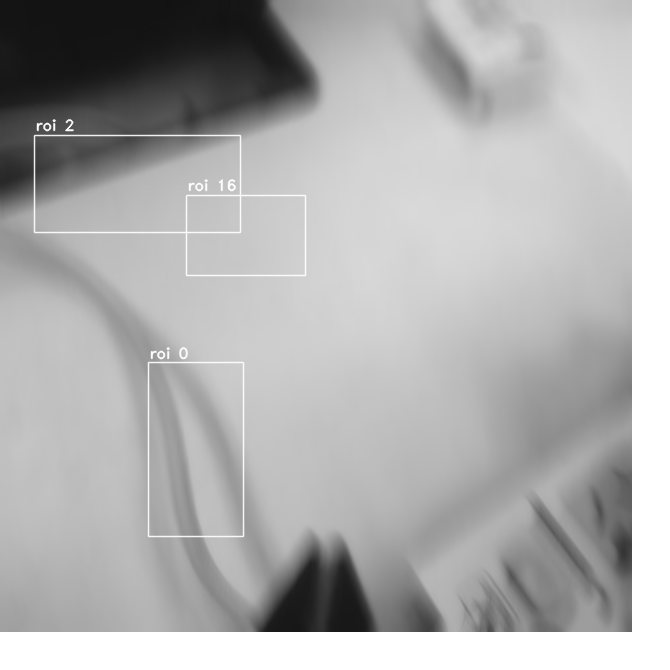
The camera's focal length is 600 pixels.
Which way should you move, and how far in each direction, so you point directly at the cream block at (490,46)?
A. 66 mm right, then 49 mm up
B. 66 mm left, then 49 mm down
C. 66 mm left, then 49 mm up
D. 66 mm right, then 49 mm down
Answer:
A
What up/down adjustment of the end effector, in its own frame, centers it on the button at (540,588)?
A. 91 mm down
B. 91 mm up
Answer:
A
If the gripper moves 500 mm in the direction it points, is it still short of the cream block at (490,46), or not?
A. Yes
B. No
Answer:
B
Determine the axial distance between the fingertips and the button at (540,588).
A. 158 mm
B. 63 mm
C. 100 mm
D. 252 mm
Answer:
B
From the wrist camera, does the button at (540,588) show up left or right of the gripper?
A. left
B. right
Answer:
B
